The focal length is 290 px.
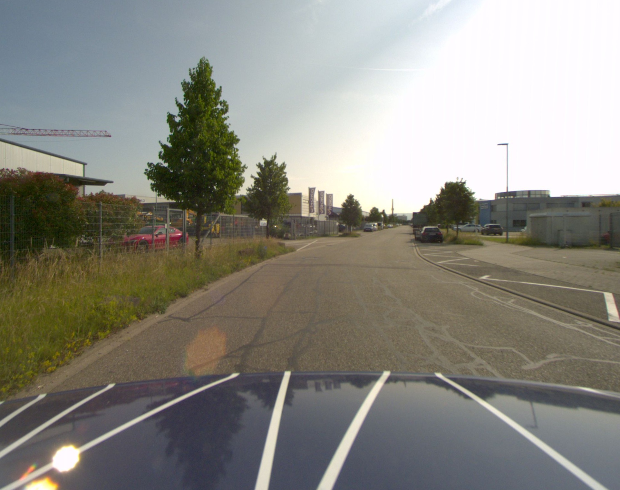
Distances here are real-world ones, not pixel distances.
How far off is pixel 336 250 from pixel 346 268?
27.5 feet

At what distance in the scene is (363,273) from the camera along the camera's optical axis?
33.7ft

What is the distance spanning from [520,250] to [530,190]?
6065cm

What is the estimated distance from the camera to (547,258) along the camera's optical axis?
15247 mm

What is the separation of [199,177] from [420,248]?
17943mm

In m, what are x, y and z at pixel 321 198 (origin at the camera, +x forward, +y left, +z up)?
(38.38, -1.27, 6.09)

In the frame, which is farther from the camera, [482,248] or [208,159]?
[482,248]

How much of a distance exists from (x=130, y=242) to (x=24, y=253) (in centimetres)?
543

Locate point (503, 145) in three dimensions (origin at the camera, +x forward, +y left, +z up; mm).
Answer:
(24341, -15381, 8047)

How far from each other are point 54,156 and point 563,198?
82724 millimetres

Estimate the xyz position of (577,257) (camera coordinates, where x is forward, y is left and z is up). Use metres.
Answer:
(15.46, -12.94, -0.54)

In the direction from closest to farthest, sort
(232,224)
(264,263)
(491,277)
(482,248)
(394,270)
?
1. (491,277)
2. (394,270)
3. (264,263)
4. (232,224)
5. (482,248)

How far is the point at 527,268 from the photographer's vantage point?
37.9 feet

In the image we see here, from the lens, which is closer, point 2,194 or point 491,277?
point 2,194

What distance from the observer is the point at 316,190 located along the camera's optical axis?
34.2 m

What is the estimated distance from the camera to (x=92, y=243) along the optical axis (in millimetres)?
9410

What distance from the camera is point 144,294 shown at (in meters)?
5.56

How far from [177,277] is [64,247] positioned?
133 inches

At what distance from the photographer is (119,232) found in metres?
11.6

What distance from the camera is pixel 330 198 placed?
1663 inches

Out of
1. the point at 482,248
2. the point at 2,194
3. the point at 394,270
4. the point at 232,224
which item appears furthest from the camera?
the point at 482,248

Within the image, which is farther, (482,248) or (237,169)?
(482,248)

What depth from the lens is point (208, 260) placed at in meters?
9.02
